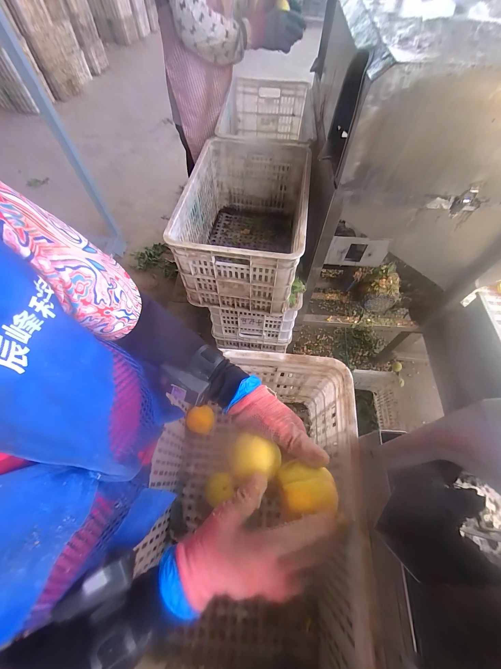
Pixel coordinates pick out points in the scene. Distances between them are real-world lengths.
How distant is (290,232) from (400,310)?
66.5cm

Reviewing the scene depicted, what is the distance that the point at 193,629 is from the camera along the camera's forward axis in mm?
489

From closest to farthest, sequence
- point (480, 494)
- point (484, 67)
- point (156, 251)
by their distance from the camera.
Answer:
1. point (480, 494)
2. point (484, 67)
3. point (156, 251)

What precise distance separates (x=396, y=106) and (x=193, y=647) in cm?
111.4

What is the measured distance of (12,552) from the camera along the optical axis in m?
0.162

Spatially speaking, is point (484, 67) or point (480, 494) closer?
point (480, 494)

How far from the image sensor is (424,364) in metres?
1.516

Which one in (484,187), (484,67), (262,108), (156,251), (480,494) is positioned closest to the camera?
(480,494)

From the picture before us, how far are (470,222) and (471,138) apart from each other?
284 millimetres

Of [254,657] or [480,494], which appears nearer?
[480,494]

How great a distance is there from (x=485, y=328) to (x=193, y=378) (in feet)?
4.558

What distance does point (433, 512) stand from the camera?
0.313 m

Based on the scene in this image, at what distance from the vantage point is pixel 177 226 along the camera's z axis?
69.5 centimetres

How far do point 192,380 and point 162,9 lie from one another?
1.154 meters

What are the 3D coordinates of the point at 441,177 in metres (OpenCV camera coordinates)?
(0.454, -0.374, 0.606)

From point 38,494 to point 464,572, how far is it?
0.426 metres

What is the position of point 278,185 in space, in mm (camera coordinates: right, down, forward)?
(107, -574, 981)

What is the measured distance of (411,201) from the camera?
0.660 metres

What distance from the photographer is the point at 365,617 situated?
0.318 m

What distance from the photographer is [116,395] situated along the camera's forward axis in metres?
0.244

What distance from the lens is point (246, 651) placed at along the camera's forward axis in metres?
0.469

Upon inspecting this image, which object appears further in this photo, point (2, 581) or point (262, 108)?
point (262, 108)

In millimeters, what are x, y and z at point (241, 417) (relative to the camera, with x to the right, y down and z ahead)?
(-12, 107, 328)
